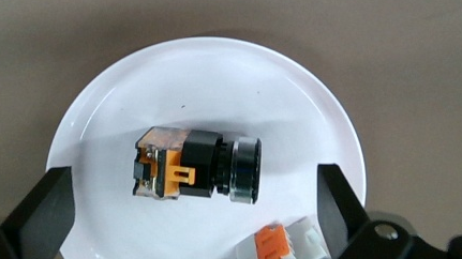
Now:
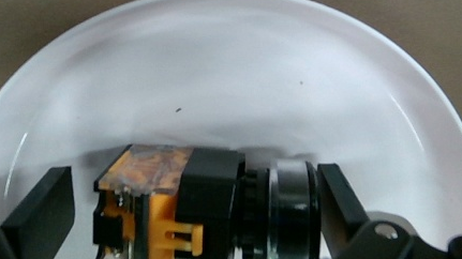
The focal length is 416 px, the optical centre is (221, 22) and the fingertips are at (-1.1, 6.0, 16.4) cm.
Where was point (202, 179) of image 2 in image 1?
[195, 145]
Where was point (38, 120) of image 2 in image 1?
[99, 110]
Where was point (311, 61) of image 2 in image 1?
[264, 79]
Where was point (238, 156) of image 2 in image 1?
[217, 135]
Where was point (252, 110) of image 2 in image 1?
[227, 107]
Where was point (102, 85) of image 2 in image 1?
[137, 91]
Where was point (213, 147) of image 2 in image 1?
[203, 128]
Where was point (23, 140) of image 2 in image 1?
[88, 121]
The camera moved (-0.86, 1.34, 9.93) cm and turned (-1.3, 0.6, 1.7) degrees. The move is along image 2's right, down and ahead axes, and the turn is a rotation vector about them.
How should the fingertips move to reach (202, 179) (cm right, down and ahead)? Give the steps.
Same point in image 1: (195, 145)
Lens distortion: small
Corrected for the turn = (195, 145) rotated by (1.3, -0.6, -1.7) degrees = (194, 136)
Disparity in y = 136 - 179 = -43 px
Pixels from centre = 136 - 22 = 114 px
Depth = (focal length × move down - pixels from centre × move ahead) / disparity = (416 × 1.34 - 114 × 9.93) / (-43) = (557.44 - 1132.02) / (-43) = -574.58 / (-43) = 13.4 cm
Right of the camera = (x - centre x) × depth / focal length = (202 - 221) × 13.4 / 416 = -0.6 cm
Down from the camera = (y - centre y) × depth / focal length = (179 - 22) × 13.4 / 416 = 5.1 cm
Offset = (right, down, depth) - fingertips = (-0.6, 5.1, 13.4) - (-1.1, 6.0, 16.4) = (0.5, -0.9, -3.0) cm
Would closing now pinch that exact spot? maybe
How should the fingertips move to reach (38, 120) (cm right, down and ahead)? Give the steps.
Same point in image 1: (99, 110)
Lens distortion: small
Corrected for the turn = (99, 110) rotated by (1.3, -0.6, -1.7) degrees = (97, 104)
Disparity in x = 97 - 38 = 59 px
Pixels from centre = 97 - 221 = -124 px
Depth = (focal length × move right - pixels from centre × move ahead) / disparity = (416 × (-0.86) - (-124) × 9.93) / 59 = (-357.76 - (-1231.32)) / 59 = 873.56 / 59 = 14.8 cm
Right of the camera = (x - centre x) × depth / focal length = (38 - 221) × 14.8 / 416 = -6.5 cm
Down from the camera = (y - centre y) × depth / focal length = (120 - 22) × 14.8 / 416 = 3.5 cm
Offset = (right, down, depth) - fingertips = (-6.5, 3.5, 14.8) - (-1.1, 6.0, 16.4) = (-5.4, -2.5, -1.6) cm
Would closing now pinch that exact spot? no
